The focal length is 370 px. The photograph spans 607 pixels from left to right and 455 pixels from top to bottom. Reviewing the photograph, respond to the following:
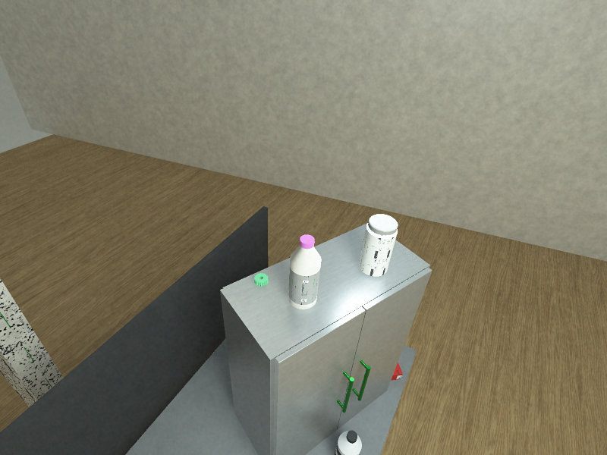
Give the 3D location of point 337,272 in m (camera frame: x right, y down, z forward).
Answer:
(0.085, 0.114, 0.936)

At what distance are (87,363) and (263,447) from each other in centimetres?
52.7

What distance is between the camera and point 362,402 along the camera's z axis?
122.4 centimetres

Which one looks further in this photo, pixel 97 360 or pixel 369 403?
pixel 369 403

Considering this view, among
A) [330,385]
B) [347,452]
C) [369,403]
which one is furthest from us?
[369,403]

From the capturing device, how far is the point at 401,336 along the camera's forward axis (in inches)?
43.42

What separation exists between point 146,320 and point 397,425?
1.594 metres

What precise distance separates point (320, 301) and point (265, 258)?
792 millimetres

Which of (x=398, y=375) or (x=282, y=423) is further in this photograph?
(x=398, y=375)

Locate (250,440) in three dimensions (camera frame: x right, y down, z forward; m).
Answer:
(-0.170, 0.677, 1.178)

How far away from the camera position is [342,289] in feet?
2.926

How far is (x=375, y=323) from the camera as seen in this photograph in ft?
3.033

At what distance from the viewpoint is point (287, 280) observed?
0.905m

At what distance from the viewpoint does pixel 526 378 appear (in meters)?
2.290

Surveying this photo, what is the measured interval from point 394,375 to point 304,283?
0.783 m

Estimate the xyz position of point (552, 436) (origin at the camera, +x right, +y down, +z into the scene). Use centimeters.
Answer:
(136.0, 114.0, 202.0)

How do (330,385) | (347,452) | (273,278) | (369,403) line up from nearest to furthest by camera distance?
(273,278) < (330,385) < (347,452) < (369,403)

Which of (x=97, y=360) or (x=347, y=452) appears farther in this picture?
(x=347, y=452)

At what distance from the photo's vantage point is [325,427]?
113.2cm

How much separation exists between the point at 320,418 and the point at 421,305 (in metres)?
1.836

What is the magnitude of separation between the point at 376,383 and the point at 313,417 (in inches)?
11.15

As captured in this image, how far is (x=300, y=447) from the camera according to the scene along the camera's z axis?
3.571 feet

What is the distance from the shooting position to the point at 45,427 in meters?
0.856
